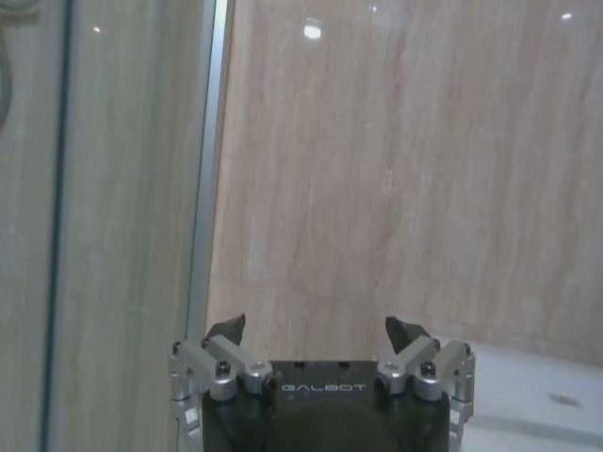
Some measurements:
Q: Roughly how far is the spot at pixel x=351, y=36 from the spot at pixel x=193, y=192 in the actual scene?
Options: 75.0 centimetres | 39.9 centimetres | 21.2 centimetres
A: 39.9 centimetres
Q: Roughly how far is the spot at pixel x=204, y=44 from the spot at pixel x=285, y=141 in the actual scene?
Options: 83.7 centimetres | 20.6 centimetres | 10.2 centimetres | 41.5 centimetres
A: 20.6 centimetres
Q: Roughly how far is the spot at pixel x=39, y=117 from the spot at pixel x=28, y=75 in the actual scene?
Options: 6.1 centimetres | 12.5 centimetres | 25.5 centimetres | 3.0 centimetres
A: 6.1 centimetres
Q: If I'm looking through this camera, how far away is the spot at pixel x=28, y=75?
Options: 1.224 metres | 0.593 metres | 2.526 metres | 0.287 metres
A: 0.593 metres
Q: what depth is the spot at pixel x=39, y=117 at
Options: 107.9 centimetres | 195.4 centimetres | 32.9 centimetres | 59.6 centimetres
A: 59.6 centimetres
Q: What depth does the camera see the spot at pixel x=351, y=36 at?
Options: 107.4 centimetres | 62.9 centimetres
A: 62.9 centimetres
